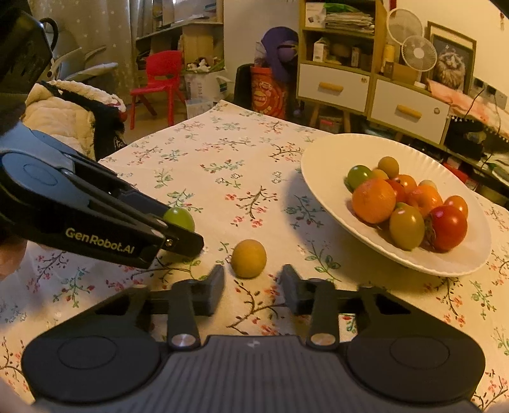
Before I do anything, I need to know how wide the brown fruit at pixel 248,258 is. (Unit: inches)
Roughly 1.0 in.
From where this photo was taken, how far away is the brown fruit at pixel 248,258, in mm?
156 mm from the camera.
